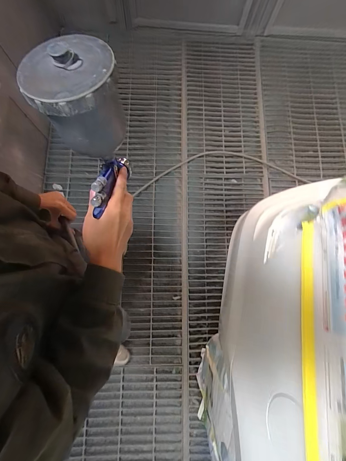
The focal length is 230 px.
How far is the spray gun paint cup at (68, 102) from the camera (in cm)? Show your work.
Endpoints: (81, 34), (82, 154)
Physical span: about 14.2 cm
Span in pixels = sqrt((82 - 81)^2 + (154 - 34)^2) = 120 px
Depth = focal length * physical span / span in pixels = 230 * 14.2 / 120 = 27.2 cm
